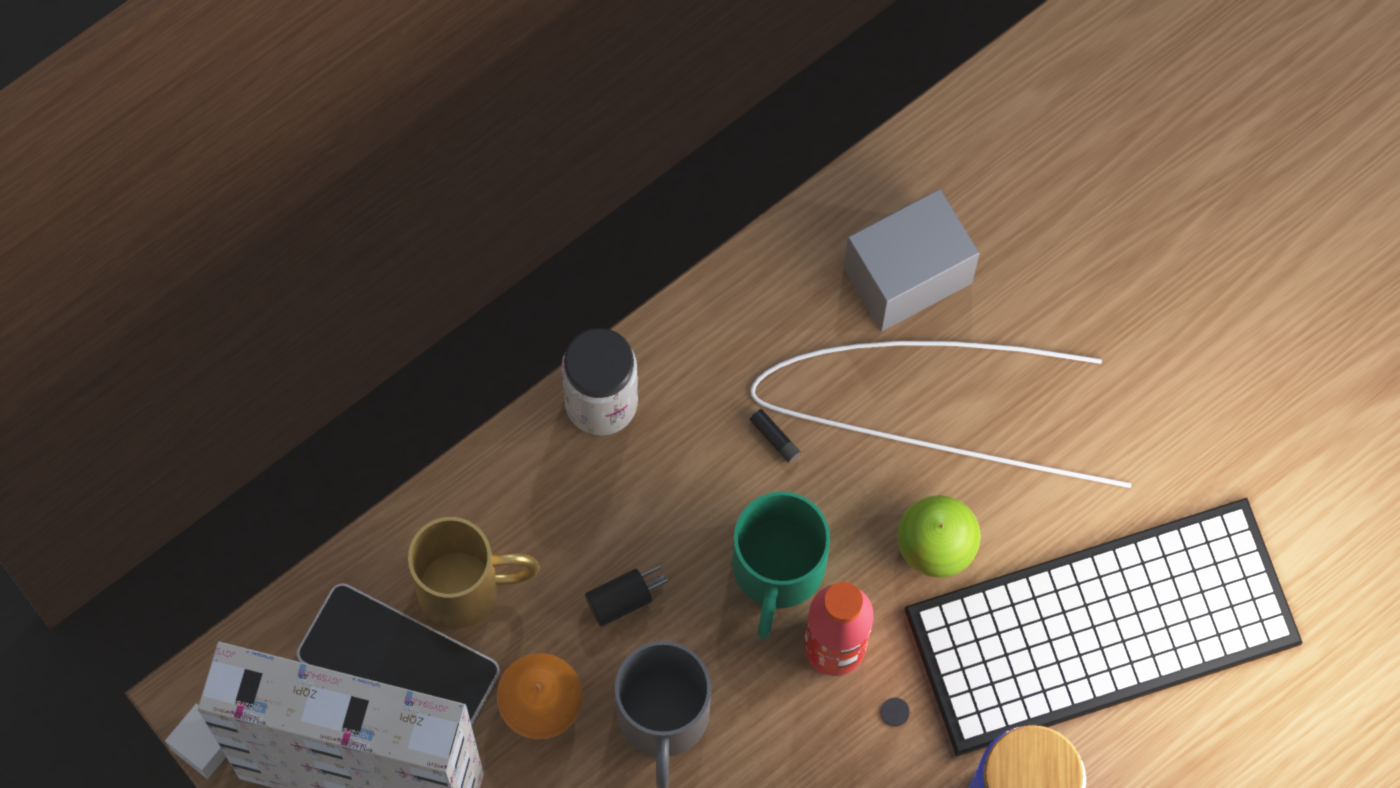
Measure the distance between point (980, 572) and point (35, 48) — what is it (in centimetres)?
160.0

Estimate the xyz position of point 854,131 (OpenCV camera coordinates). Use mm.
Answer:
(175, -298, 4127)

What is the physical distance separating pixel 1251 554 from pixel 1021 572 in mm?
191

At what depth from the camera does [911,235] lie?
9.887ft

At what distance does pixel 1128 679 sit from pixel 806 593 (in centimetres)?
27.2

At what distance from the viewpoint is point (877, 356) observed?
306.7 centimetres

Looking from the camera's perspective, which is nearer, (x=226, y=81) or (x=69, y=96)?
(x=69, y=96)

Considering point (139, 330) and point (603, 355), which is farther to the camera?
point (139, 330)

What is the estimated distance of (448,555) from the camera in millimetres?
3010

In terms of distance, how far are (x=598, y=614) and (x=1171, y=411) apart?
51.4 cm

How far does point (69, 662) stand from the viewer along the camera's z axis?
3.943m

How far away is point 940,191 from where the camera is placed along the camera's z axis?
302.5cm

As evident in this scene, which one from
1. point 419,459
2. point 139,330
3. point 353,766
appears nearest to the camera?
point 353,766

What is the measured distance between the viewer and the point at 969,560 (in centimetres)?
297.6

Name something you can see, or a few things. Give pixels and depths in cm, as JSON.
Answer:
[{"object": "bottle", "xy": [838, 629], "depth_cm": 286.4}, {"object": "phone", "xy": [395, 650], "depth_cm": 298.2}]

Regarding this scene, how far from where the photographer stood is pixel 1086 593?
299.2cm

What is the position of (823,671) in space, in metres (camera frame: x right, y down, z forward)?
(0.101, 0.227, 2.980)

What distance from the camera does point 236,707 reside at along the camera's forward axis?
8.834 feet
